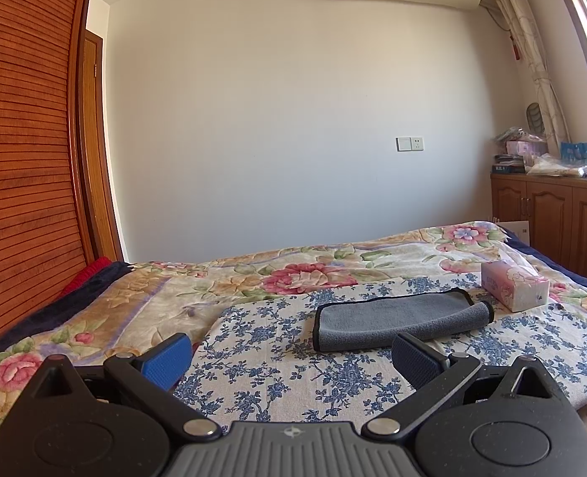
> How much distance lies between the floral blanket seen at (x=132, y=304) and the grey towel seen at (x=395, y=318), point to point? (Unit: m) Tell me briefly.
0.62 metres
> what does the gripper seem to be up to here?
it looks like it's about to fold or roll up the grey cloth.
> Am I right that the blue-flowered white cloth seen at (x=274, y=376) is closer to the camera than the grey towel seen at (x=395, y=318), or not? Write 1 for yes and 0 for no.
1
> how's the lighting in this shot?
bright, soft daylight
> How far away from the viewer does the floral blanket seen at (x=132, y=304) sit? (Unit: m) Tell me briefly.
The floral blanket seen at (x=132, y=304) sits about 0.71 metres away.
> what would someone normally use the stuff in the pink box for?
wiping noses, hands or small spills
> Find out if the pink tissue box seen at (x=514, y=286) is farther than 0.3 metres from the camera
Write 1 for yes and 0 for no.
1
